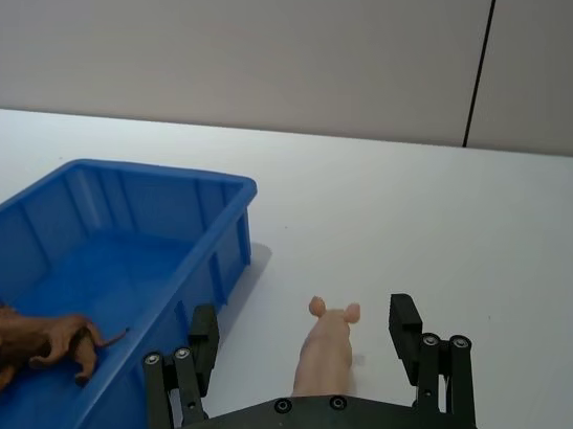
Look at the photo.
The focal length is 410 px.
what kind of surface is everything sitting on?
it's all on a plain white tabletop.
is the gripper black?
yes, the gripper is black.
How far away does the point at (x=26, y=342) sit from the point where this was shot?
~256 mm
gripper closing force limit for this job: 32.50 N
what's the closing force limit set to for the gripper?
the closing force limit is 32.50 N.
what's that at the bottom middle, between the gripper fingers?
a toy pig
